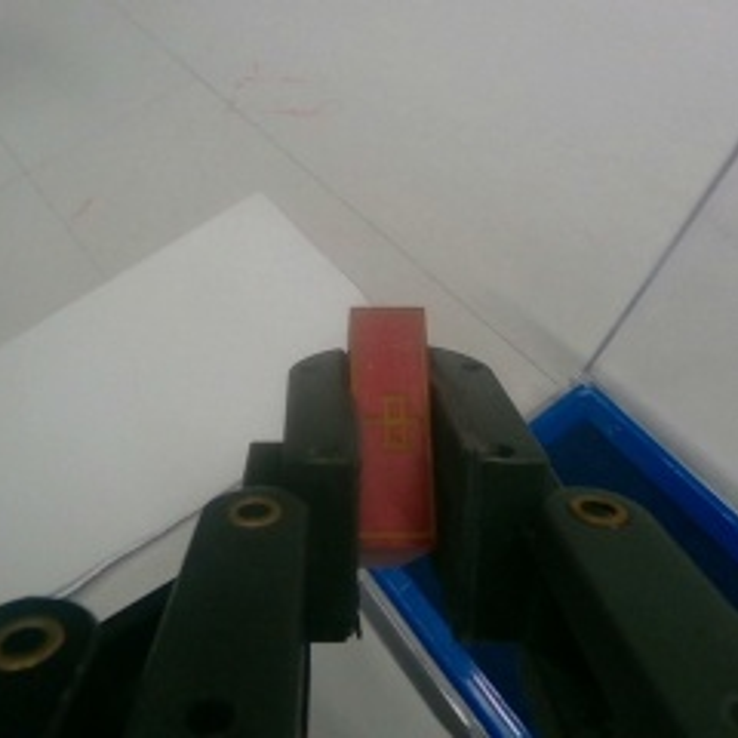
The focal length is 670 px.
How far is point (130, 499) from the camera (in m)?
0.21
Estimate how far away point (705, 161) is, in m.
0.25
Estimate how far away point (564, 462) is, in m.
0.18
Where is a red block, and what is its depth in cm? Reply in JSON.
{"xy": [385, 330], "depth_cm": 10.0}
